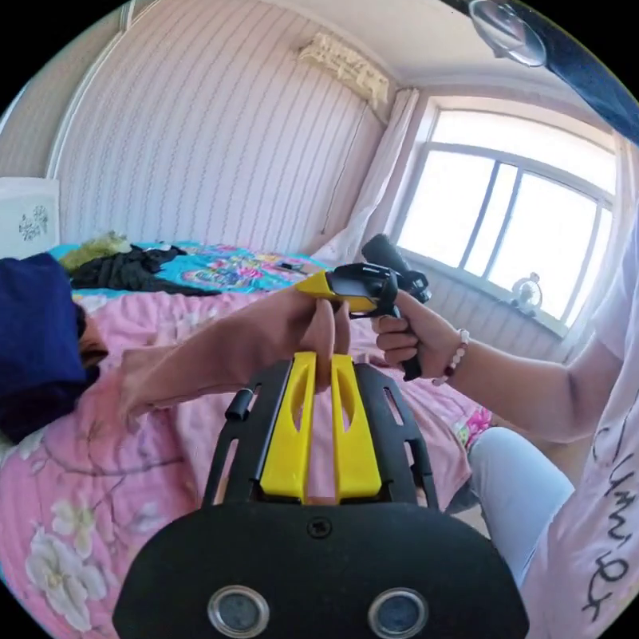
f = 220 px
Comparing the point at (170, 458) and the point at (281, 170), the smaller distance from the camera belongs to the point at (170, 458).
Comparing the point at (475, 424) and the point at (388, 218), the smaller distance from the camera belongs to the point at (475, 424).
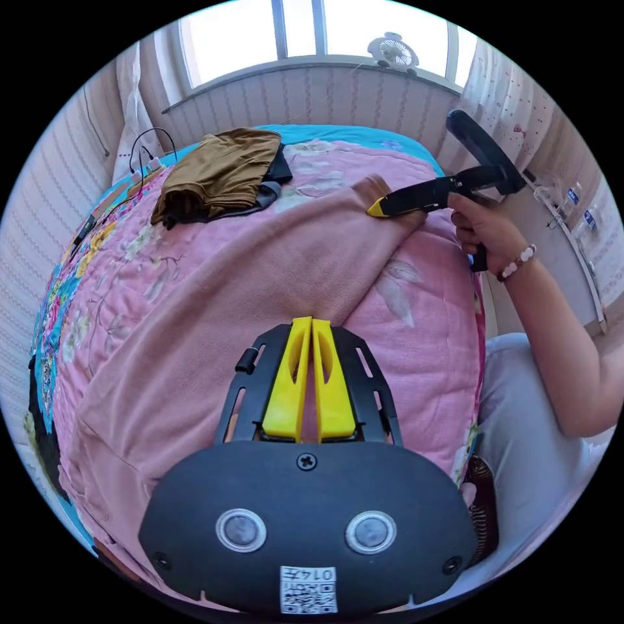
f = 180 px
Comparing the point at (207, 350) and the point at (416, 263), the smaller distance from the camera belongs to the point at (207, 350).
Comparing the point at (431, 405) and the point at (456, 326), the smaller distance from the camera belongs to the point at (431, 405).
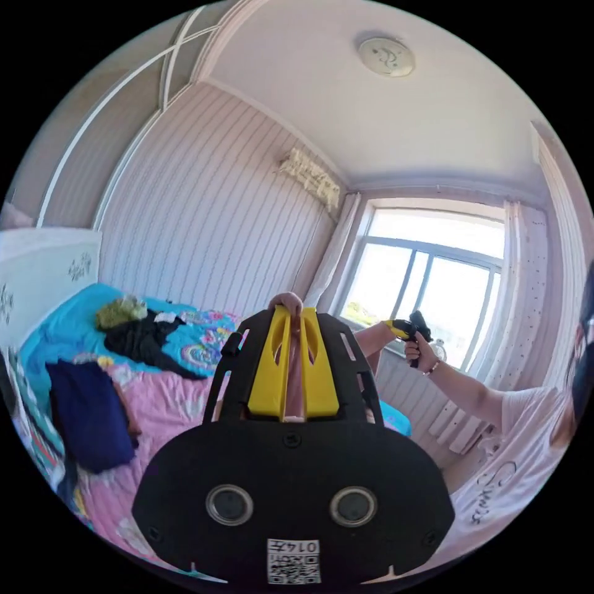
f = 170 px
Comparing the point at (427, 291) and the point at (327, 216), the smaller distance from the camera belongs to the point at (427, 291).
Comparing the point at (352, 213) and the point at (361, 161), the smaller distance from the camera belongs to the point at (361, 161).
